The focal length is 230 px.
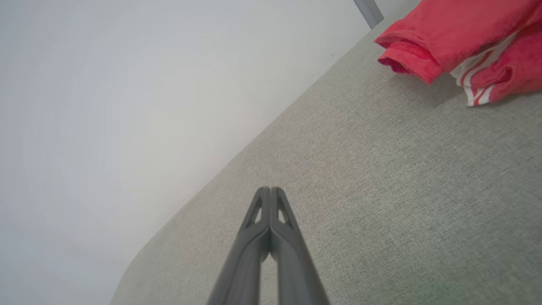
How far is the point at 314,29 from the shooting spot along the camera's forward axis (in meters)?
0.53

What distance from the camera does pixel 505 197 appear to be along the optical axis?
0.422ft

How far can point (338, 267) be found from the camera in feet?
0.57

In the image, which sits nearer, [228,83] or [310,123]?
[310,123]

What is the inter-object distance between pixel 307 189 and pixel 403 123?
0.358 ft

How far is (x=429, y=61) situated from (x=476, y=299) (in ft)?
0.50

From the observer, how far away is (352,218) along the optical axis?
0.19m

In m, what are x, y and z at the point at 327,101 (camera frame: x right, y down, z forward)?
(0.079, -0.071, 0.320)

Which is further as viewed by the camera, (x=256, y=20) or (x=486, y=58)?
(x=256, y=20)

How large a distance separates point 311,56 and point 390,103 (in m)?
0.37

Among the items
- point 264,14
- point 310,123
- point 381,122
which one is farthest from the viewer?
point 264,14

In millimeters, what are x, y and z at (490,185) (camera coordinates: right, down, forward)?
(135, 20, 136)

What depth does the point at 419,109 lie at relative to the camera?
20.3cm

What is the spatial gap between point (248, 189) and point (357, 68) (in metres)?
0.23

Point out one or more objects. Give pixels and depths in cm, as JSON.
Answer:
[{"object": "garment", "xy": [470, 35], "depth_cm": 14.7}]

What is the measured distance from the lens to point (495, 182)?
135 mm

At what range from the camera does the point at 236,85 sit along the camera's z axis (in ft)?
1.85

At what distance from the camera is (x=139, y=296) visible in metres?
0.42
